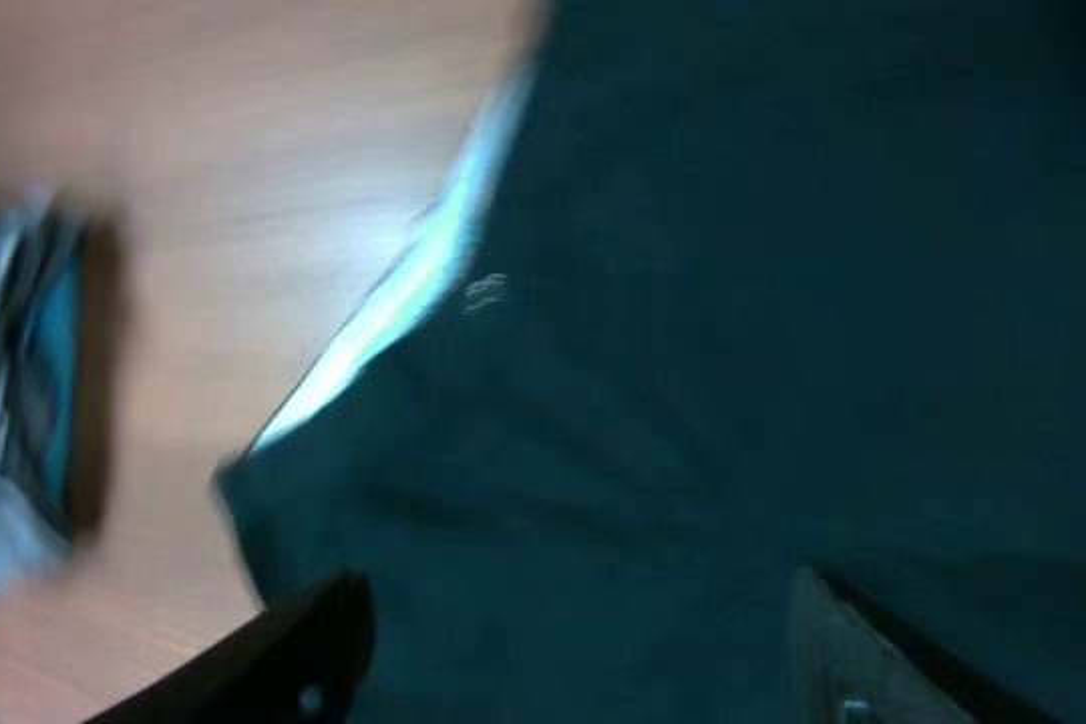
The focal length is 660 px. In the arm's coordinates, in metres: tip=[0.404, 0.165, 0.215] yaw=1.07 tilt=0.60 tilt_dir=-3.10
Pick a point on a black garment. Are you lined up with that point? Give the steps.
Black garment: at (843, 350)
Where the gripper would land if lowered straight down: (741, 468)
Error right in the picture ≈ 0.046 m
Error up in the picture ≈ 0.054 m
Picture right, in the arm's axes = (cos(yaw), sin(yaw)) = (cos(1.07), sin(1.07)) = (0.480, 0.877)
Picture up, in the arm's axes = (-sin(yaw), cos(yaw)) = (-0.877, 0.480)
Move = error right · picture right + error up · picture up = 0.046 · (0.480, 0.877) + 0.054 · (-0.877, 0.480) = (-0.025, 0.066) m
Target = tip + move = (0.404, 0.165) + (-0.025, 0.066) = (0.379, 0.231) m
Length of the move = √((-0.025)² + 0.066²) = 0.071 m
Lined up (within 0.02 m)? 0.071 ≥ 0.02, so no
